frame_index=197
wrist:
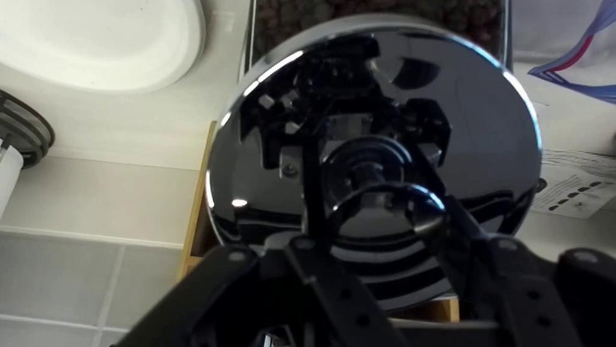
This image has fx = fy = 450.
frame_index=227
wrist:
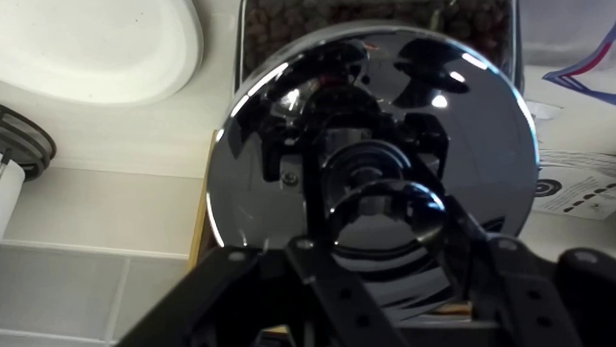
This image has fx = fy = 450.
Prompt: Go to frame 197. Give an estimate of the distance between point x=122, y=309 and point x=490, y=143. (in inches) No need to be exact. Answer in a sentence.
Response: I'd say 19 inches.

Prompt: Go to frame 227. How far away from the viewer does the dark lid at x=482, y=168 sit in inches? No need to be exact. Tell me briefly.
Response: Depth: 7 inches.

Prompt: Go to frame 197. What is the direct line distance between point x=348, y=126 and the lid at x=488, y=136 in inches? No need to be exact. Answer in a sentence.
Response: The distance is about 2 inches.

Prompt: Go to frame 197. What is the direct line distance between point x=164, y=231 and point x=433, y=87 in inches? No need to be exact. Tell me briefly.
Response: About 18 inches.

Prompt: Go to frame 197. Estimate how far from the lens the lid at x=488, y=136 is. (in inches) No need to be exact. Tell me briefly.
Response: Estimated at 7 inches.

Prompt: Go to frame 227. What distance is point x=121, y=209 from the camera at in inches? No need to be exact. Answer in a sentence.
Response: It's 23 inches away.

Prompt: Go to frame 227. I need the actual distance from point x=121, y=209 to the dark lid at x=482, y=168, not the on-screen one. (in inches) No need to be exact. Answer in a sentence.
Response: The distance is about 20 inches.

